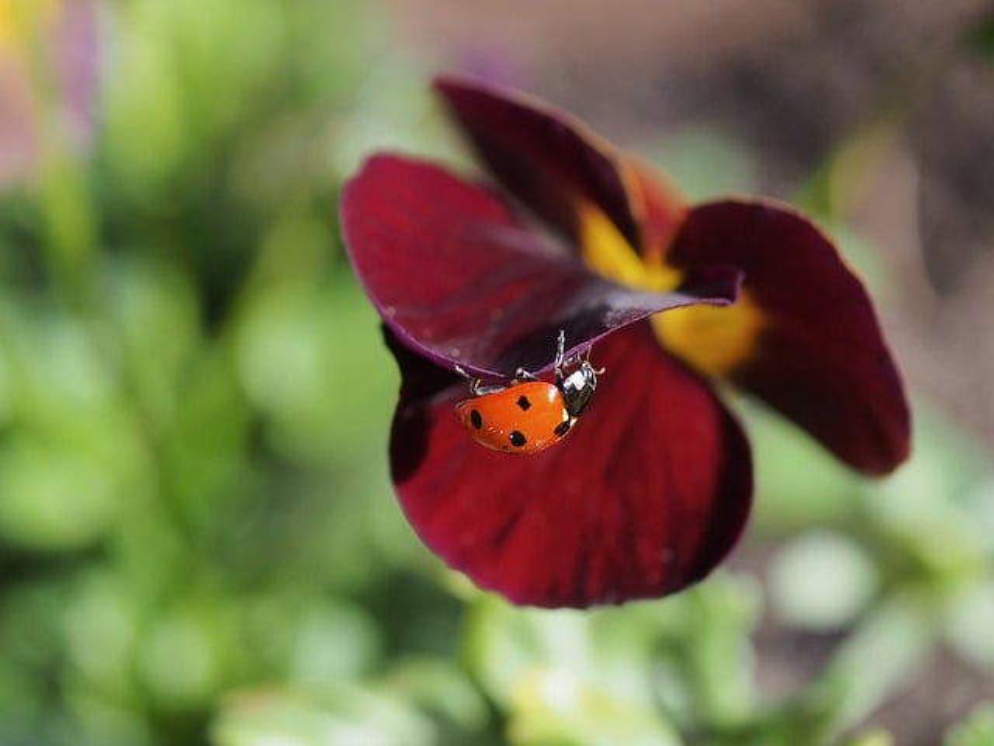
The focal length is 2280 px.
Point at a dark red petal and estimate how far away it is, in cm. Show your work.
Pixel: (482, 274)
Edge pixels: (342, 227), (727, 302)
Size in pixels = √((727 - 342)² + (302 - 227)²) = 392 px
Physical size ≈ 2.1 cm
Depth = focal length × physical size / size in pixels = 2280 × 2.1 / 392 = 12.2 cm
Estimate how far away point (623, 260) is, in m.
0.136
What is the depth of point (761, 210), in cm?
11.9
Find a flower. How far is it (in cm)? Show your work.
Pixel: (629, 324)
Edge pixels: (340, 207), (881, 473)
Size in pixels = √((881 - 340)² + (473 - 207)²) = 603 px
Physical size ≈ 3.2 cm
Depth = focal length × physical size / size in pixels = 2280 × 3.2 / 603 = 12.1 cm
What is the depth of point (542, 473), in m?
0.120
